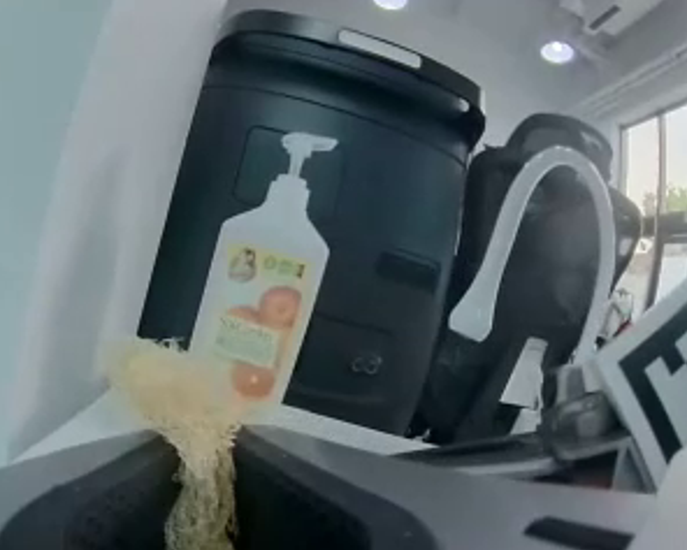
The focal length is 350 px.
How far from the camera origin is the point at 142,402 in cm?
8.1

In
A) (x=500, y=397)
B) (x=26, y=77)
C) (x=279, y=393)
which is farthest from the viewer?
(x=500, y=397)

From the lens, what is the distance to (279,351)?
0.29 meters

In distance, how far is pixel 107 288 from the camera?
29.0cm

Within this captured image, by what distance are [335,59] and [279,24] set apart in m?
0.10

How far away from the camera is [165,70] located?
288 mm

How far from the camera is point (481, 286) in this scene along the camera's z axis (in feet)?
0.87

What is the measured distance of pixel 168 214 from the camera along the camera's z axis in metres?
0.47

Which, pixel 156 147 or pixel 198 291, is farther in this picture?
pixel 198 291

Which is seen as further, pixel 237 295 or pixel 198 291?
pixel 198 291

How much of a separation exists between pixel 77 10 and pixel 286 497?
0.31m

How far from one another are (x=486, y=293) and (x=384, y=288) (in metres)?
0.32

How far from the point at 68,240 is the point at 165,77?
20.3 centimetres

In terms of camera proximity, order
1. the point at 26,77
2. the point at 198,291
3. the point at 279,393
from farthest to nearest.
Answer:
the point at 198,291 → the point at 279,393 → the point at 26,77

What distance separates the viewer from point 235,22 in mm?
445

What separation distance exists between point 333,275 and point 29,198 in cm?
42.4

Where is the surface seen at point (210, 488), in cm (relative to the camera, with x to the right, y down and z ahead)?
(-3.3, 6.0, 8.4)

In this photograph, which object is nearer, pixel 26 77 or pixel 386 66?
pixel 26 77

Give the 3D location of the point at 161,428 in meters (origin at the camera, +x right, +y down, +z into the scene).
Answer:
(-0.046, 0.042, 0.080)

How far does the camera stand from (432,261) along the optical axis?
621 mm

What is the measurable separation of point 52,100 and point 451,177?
2.009 feet

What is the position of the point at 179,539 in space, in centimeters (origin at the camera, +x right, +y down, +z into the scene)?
(-4.2, 8.0, 8.2)

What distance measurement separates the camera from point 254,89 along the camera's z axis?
49.4 cm
